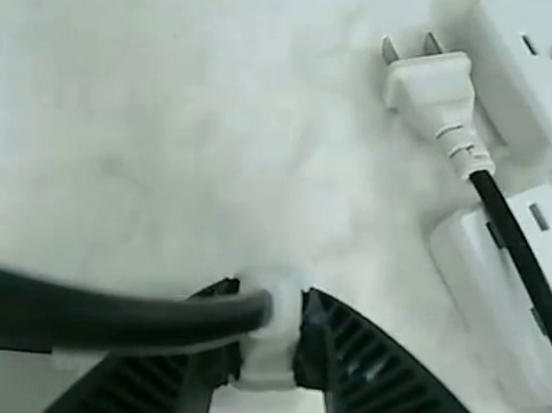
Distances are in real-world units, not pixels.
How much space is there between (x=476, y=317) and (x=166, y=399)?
86 mm

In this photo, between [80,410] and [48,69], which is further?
[48,69]

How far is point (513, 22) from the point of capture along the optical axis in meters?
0.170

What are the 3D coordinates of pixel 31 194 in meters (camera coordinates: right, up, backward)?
(-0.059, 0.003, -0.162)

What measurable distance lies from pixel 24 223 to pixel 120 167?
26 millimetres

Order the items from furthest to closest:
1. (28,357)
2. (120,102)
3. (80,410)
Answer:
(120,102) > (28,357) > (80,410)

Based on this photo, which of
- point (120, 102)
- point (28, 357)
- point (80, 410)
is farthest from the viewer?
point (120, 102)

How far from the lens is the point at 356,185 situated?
0.171 metres

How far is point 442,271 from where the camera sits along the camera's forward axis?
0.164 m

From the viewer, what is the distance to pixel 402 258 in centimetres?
16.6

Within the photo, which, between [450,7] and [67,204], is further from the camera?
[450,7]

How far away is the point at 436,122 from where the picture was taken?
0.171 meters

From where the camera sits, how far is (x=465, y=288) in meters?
0.158

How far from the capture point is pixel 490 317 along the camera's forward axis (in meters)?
0.152

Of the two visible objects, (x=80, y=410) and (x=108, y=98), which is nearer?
(x=80, y=410)

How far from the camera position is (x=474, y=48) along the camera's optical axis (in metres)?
0.177

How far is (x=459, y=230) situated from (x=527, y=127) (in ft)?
0.111

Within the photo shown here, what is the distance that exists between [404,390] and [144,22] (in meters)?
0.126

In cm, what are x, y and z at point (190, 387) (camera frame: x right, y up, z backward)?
(-1.4, -2.9, -10.5)

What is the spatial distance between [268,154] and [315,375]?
0.070 meters

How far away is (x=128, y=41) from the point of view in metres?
0.179

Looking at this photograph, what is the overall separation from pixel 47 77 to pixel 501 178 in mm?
122

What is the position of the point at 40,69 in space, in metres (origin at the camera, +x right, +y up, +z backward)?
(-0.061, 0.036, -0.174)
